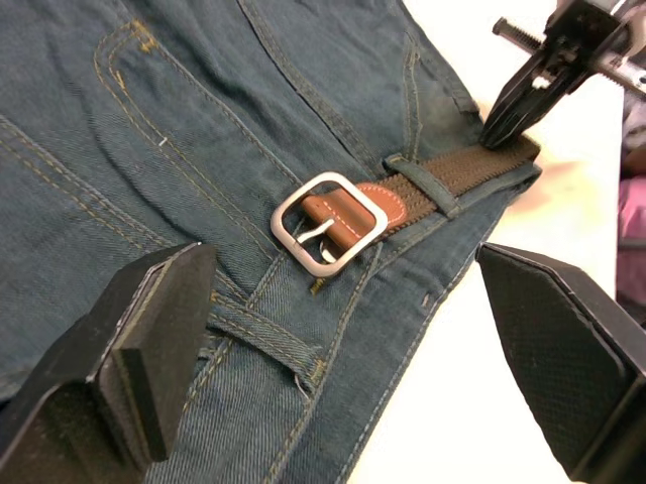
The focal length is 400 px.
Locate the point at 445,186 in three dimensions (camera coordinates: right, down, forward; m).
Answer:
(0.072, -0.031, 0.229)

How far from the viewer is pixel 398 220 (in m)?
0.195

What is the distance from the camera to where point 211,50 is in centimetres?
21.0

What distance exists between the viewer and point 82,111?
0.166 m

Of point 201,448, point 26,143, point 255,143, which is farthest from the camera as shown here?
point 255,143

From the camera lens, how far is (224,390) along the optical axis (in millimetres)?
131

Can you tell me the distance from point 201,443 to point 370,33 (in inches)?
10.93

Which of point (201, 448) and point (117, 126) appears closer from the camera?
point (201, 448)

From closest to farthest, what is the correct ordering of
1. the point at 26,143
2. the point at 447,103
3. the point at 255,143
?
1. the point at 26,143
2. the point at 255,143
3. the point at 447,103

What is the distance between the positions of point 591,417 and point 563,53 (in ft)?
0.850

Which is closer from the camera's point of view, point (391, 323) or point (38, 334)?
point (38, 334)

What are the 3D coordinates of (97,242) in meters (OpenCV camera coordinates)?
(-0.082, 0.001, 0.146)

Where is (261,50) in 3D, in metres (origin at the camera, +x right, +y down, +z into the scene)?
(-0.034, -0.108, 0.228)

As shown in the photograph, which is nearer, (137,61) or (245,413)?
(245,413)

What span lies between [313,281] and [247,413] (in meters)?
0.059

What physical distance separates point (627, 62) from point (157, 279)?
29.7cm

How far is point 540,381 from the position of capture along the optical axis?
75mm

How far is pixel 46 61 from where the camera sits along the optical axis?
0.169m

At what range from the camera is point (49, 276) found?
0.442 feet

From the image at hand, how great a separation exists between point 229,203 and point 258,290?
0.043 meters

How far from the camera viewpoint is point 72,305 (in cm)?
13.3

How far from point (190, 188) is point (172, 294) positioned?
0.344 feet

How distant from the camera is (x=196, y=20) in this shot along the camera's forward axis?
0.711ft
